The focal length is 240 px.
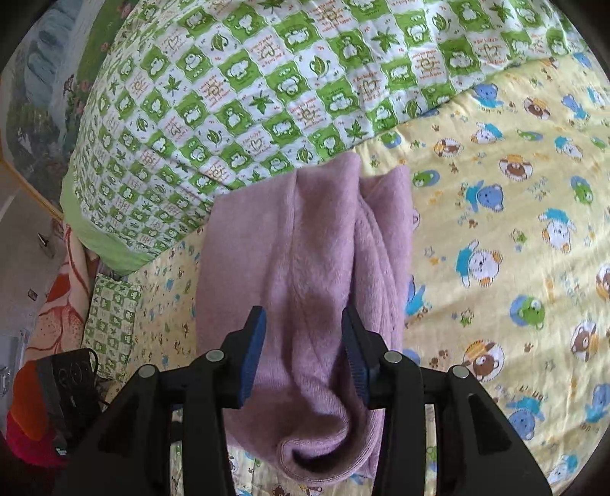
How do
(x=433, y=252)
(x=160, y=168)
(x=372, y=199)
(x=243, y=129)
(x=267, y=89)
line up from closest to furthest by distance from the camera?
(x=433, y=252)
(x=372, y=199)
(x=267, y=89)
(x=243, y=129)
(x=160, y=168)

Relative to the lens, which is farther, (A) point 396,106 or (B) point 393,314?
(A) point 396,106

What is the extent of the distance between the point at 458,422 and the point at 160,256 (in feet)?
2.070

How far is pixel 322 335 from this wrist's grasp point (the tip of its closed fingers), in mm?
25

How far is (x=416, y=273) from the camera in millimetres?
164

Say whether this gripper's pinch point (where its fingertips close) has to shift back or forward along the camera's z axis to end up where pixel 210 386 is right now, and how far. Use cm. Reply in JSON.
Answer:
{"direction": "back", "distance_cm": 6.7}

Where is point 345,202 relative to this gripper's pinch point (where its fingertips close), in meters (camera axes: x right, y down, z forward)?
(0.030, -0.072, 0.037)

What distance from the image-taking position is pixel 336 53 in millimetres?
179

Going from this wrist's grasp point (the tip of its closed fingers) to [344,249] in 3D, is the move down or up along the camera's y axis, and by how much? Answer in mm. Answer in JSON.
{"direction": "up", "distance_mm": 38}

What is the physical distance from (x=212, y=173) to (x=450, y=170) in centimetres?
30.6

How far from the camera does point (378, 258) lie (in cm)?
15.2

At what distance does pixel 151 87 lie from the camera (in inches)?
8.01

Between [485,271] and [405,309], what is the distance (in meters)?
0.068

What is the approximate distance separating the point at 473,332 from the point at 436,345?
3.0 centimetres

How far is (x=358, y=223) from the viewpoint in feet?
0.541

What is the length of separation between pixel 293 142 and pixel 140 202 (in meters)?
0.327

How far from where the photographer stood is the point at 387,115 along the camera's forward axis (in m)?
0.229

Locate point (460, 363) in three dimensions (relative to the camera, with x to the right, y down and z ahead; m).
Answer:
(0.109, 0.077, 0.121)

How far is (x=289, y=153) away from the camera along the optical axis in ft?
0.958

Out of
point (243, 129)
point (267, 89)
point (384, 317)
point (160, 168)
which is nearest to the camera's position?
point (384, 317)

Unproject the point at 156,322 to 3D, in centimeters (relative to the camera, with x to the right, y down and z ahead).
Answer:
(-33.0, 16.0, 44.0)

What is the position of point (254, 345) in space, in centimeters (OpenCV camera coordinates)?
(-2.1, 4.0, 9.3)

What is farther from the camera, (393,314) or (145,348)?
(145,348)

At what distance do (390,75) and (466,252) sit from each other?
7.51 inches

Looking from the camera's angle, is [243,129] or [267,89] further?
[243,129]

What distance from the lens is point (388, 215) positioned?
0.171 m

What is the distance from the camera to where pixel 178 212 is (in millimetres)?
408
